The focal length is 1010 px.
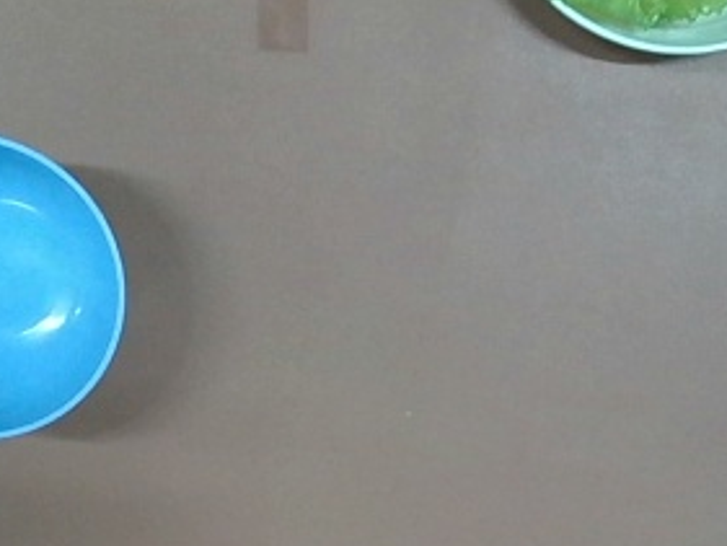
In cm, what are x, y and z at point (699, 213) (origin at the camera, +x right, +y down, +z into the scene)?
(16.9, -2.8, 52.1)

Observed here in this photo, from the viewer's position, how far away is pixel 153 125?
49.5 cm

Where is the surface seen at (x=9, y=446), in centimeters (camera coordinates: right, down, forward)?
(-18.2, 8.8, 49.8)

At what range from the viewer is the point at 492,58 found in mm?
507

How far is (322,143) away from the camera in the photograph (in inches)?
19.77

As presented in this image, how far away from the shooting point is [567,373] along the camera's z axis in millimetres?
520

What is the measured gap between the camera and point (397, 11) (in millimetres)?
501

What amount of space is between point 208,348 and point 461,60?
18.7 centimetres

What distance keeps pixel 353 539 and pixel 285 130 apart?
21.1 cm

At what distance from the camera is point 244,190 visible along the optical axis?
1.641ft

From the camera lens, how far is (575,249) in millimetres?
517

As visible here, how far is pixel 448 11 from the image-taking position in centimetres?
50.3

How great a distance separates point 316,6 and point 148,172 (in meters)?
0.112

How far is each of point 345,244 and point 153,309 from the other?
10.1 centimetres

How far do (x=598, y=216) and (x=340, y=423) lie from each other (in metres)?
0.166

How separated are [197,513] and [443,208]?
0.200 m

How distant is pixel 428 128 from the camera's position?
1.660 feet

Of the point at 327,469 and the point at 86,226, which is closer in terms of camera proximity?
the point at 86,226

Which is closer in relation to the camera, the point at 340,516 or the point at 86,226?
the point at 86,226

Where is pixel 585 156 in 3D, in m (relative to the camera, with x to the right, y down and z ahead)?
(0.109, -0.056, 0.514)
